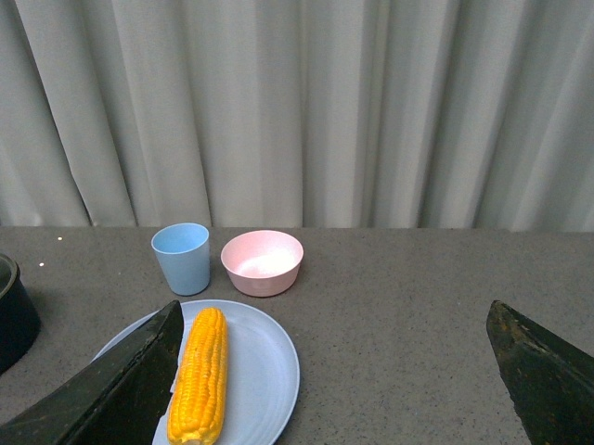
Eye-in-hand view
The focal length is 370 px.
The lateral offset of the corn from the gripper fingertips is 0.095 m left.
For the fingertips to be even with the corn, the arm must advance 0.118 m.
